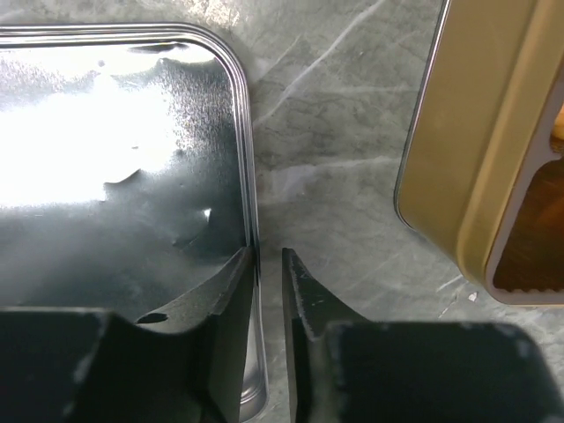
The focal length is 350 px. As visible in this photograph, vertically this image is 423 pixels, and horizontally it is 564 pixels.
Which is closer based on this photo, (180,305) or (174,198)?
(180,305)

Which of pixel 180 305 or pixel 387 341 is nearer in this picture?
pixel 387 341

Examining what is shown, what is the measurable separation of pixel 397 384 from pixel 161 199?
0.406 feet

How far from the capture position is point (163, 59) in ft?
0.39

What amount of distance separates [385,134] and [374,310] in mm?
90

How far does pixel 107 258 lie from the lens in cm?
14.4

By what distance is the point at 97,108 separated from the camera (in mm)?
121

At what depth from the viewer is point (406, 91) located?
135 mm

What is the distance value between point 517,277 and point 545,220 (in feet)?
0.11

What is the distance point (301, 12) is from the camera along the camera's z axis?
119mm

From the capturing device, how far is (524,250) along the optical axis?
0.12 metres

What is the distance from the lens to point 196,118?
0.418ft

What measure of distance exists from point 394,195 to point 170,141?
0.10 metres

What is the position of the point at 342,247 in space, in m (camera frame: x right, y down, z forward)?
(0.028, 0.015, 0.159)

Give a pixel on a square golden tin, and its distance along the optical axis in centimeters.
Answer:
[476, 159], 10.4 centimeters

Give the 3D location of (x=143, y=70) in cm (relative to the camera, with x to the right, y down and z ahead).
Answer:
(-4.8, -5.0, 11.9)

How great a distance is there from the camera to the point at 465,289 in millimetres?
181

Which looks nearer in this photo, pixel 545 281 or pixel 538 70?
pixel 538 70
